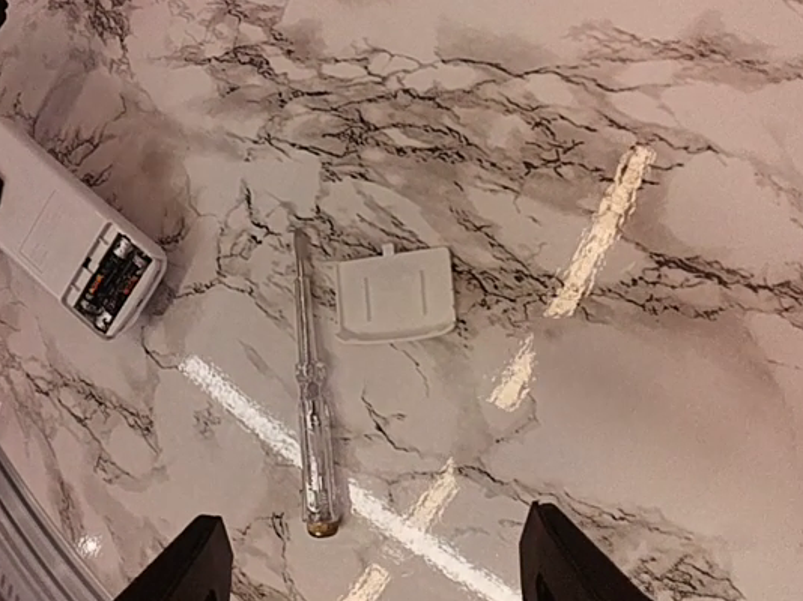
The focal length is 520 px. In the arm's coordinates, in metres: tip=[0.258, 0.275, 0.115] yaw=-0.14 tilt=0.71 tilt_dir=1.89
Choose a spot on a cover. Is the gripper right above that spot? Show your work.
Cover: pixel (396, 296)
Spot straight below the gripper: (467, 451)
Offset right in the picture ≈ -0.028 m
Offset up in the picture ≈ 0.062 m
Picture right, in the arm's axes = (cos(yaw), sin(yaw)) = (cos(-0.14), sin(-0.14)) = (0.990, -0.140)
Picture up, in the arm's axes = (-sin(yaw), cos(yaw)) = (0.140, 0.990)
Move = offset right × picture right + offset up × picture up = -0.028 × (0.990, -0.140) + 0.062 × (0.140, 0.990) = (-0.019, 0.065) m
Target = tip + move = (0.258, 0.275) + (-0.019, 0.065) = (0.239, 0.340) m
Distance to move = √((-0.019)² + 0.065²) = 0.068 m
Lined up (within 0.02 m)? 0.068 ≥ 0.02, so no
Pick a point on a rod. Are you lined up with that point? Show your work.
Rod: pixel (312, 388)
Spot straight below the gripper: (467, 451)
Offset right in the picture ≈ -0.063 m
Offset up in the picture ≈ 0.024 m
Picture right, in the arm's axes = (cos(yaw), sin(yaw)) = (cos(-0.14), sin(-0.14)) = (0.990, -0.140)
Picture up, in the arm's axes = (-sin(yaw), cos(yaw)) = (0.140, 0.990)
Move = offset right × picture right + offset up × picture up = -0.063 × (0.990, -0.140) + 0.024 × (0.140, 0.990) = (-0.059, 0.033) m
Target = tip + move = (0.258, 0.275) + (-0.059, 0.033) = (0.199, 0.308) m
Distance to move = √((-0.059)² + 0.033²) = 0.068 m
Lined up (within 0.02 m)? 0.068 ≥ 0.02, so no
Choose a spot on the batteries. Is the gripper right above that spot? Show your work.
Batteries: pixel (116, 283)
Spot straight below the gripper: (467, 451)
Offset right in the picture ≈ -0.152 m
Offset up in the picture ≈ 0.069 m
Picture right, in the arm's axes = (cos(yaw), sin(yaw)) = (cos(-0.14), sin(-0.14)) = (0.990, -0.140)
Picture up, in the arm's axes = (-sin(yaw), cos(yaw)) = (0.140, 0.990)
Move = offset right × picture right + offset up × picture up = -0.152 × (0.990, -0.140) + 0.069 × (0.140, 0.990) = (-0.141, 0.090) m
Target = tip + move = (0.258, 0.275) + (-0.141, 0.090) = (0.117, 0.365) m
Distance to move = √((-0.141)² + 0.090²) = 0.167 m
Lined up (within 0.02 m)? 0.167 ≥ 0.02, so no
